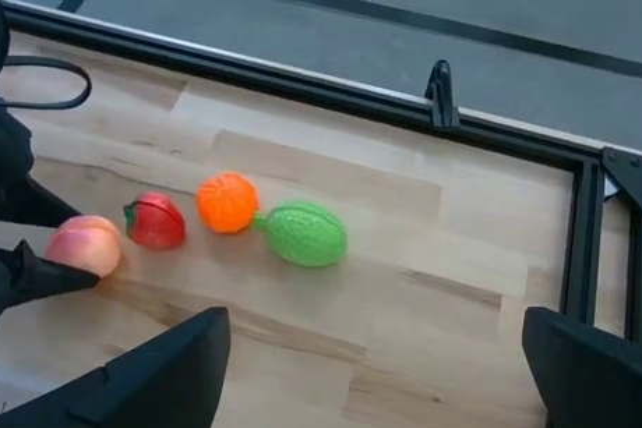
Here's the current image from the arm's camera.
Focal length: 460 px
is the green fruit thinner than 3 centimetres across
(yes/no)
no
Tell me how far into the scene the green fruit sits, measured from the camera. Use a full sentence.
The range from the camera to the green fruit is 36.0 centimetres.
